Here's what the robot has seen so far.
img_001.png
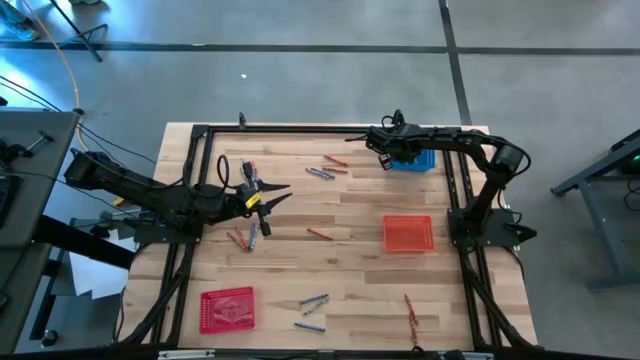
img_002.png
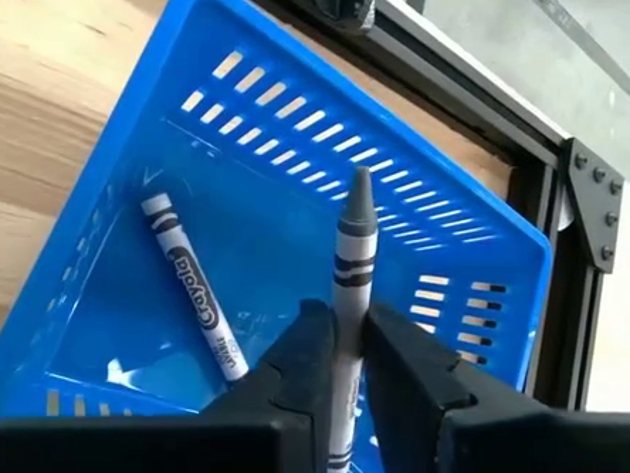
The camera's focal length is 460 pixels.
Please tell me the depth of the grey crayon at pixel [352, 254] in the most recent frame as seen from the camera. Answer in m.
about 0.094 m
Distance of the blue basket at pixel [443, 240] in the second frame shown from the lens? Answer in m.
about 0.187 m
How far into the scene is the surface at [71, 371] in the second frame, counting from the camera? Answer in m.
about 0.133 m
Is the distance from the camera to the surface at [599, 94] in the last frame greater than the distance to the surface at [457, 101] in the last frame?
yes
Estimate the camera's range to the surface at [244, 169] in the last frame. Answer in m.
about 0.163 m
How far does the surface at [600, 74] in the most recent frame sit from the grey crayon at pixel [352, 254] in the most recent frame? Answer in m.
about 2.421 m
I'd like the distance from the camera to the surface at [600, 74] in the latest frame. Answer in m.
about 2.033 m
